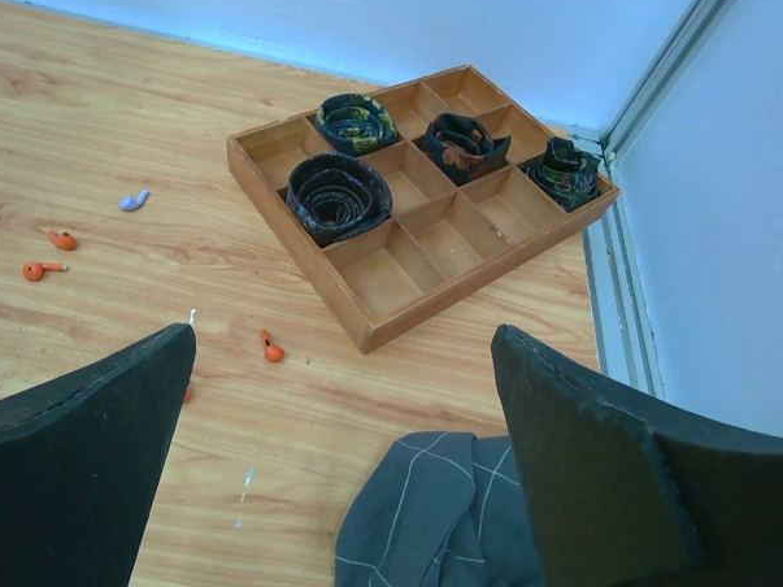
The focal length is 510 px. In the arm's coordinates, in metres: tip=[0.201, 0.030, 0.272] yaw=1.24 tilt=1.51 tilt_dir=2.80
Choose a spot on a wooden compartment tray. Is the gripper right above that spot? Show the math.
Wooden compartment tray: pixel (449, 239)
Going straight down, the gripper lands at: (297, 520)
Error right in the picture ≈ 0.140 m
Error up in the picture ≈ 0.276 m
Picture right, in the arm's axes = (cos(yaw), sin(yaw)) = (cos(1.24), sin(1.24)) = (0.325, 0.946)
Picture up, in the arm's axes = (-sin(yaw), cos(yaw)) = (-0.946, 0.325)
Move = error right · picture right + error up · picture up = 0.140 · (0.325, 0.946) + 0.276 · (-0.946, 0.325) = (-0.216, 0.222) m
Goal = tip + move = (0.201, 0.030) + (-0.216, 0.222) = (-0.015, 0.252) m
Length of the move = √((-0.216)² + 0.222²) = 0.310 m
Lined up (within 0.02 m)? 0.310 ≥ 0.02, so no
